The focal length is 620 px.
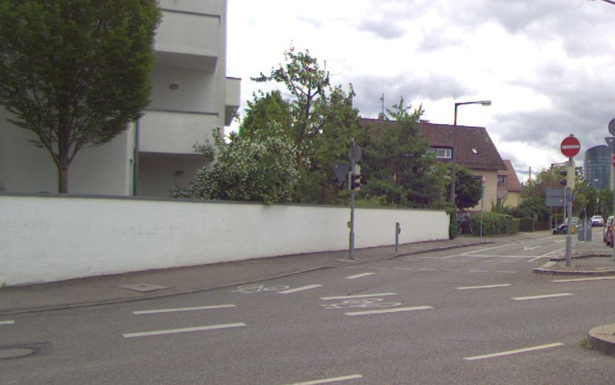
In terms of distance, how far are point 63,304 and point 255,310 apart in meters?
3.10

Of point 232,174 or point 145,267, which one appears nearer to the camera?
point 145,267

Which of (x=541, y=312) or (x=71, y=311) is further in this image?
(x=71, y=311)

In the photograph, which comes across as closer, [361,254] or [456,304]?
[456,304]

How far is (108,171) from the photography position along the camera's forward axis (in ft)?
56.3

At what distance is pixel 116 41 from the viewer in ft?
45.1

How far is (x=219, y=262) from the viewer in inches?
630

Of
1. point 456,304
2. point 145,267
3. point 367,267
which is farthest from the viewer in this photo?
point 367,267

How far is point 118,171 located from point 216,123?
118 inches

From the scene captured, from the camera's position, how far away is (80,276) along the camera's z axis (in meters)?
12.9

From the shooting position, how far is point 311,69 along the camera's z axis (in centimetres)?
2084

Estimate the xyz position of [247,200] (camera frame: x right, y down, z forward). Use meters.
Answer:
(-1.61, 0.23, 18.25)

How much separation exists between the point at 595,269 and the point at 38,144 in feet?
46.1

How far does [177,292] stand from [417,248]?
46.4 ft

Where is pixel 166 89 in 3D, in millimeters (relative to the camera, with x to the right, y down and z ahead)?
(-4507, -3249, 21822)

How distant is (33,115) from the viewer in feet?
45.1

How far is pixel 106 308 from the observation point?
9.94 metres

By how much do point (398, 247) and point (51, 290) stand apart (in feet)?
45.7

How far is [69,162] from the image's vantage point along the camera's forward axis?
17.0 m

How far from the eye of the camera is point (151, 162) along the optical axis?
2172 centimetres

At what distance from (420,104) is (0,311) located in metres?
27.7

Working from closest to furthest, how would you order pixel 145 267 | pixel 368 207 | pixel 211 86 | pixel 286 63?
pixel 145 267 → pixel 286 63 → pixel 211 86 → pixel 368 207

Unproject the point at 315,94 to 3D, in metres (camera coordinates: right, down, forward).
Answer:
(0.33, -3.23, 21.80)
